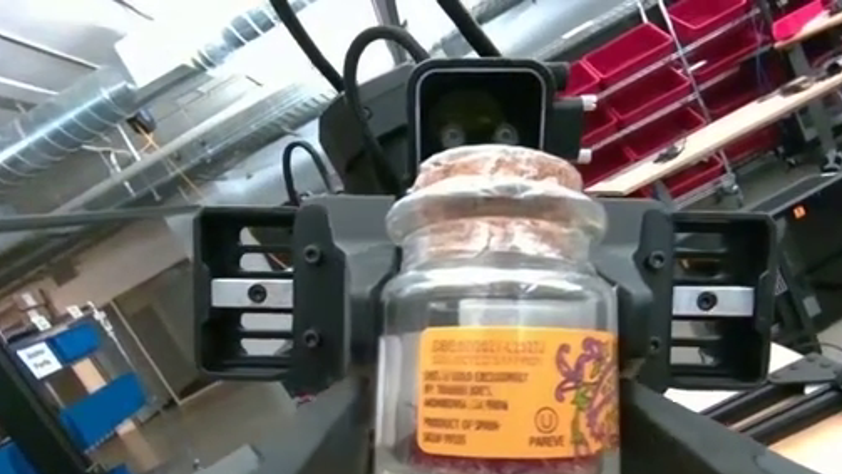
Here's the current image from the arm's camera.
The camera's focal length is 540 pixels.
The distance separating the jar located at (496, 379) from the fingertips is 3.0 cm.
